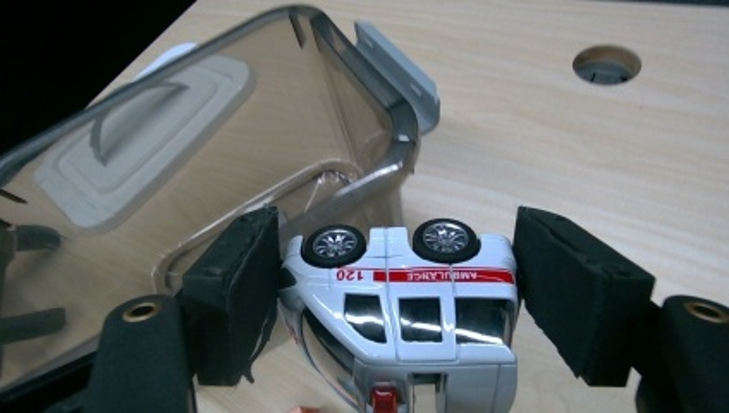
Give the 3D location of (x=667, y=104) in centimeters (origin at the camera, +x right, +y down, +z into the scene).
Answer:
(22.9, -7.7, 27.9)

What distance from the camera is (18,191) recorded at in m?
0.237

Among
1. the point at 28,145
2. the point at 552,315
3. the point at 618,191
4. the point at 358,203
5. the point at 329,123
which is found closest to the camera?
the point at 552,315

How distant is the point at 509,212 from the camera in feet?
0.872

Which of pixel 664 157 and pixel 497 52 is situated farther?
pixel 497 52

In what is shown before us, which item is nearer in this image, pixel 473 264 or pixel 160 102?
pixel 473 264

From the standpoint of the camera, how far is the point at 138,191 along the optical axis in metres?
0.355

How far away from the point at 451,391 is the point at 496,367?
0.011m

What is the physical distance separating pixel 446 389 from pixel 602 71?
343 mm

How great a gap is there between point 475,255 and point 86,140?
0.841 ft

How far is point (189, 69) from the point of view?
0.780 feet

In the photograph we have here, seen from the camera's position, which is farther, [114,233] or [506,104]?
[114,233]

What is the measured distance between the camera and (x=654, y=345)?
6.3 centimetres

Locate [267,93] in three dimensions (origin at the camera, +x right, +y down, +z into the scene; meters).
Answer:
(-0.071, -0.083, 0.276)

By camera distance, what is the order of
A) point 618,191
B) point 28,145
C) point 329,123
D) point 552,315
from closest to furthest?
point 552,315
point 28,145
point 618,191
point 329,123

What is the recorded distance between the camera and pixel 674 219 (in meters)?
0.236

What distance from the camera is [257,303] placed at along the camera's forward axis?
0.263 ft

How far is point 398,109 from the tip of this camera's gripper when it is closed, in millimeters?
71

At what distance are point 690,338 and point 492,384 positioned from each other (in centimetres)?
3.5

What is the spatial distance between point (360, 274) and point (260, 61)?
8.22 inches

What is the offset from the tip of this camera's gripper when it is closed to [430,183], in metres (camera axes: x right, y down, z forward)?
(0.044, -0.025, 0.182)

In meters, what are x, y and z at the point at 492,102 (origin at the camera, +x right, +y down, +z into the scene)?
(0.111, -0.089, 0.320)

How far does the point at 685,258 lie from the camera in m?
0.223

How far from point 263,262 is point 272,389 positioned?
7.75 inches

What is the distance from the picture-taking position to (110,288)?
1.049 ft

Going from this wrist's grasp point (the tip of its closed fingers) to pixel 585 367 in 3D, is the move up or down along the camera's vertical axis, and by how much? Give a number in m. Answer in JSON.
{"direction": "down", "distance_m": 0.024}

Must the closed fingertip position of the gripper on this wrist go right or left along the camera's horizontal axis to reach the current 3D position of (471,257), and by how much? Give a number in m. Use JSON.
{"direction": "right", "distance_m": 0.018}
